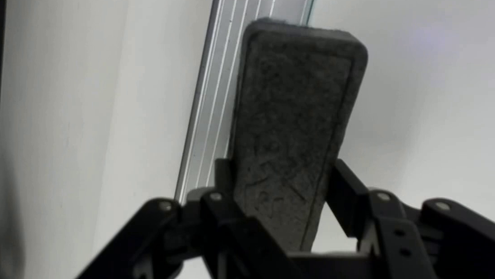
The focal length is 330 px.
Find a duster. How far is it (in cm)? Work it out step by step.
Pixel: (291, 101)
Opposite edges: (232, 128), (340, 145)
Size in pixels = √((340 − 232)² + (145 − 128)²) = 109 px
Physical size ≈ 5.2 cm
Depth = focal length × physical size ÷ size in pixels = 330 × 5.2 ÷ 109 = 15.7 cm
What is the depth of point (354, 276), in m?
0.088
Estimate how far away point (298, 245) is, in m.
0.180
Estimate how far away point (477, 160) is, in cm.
20.8
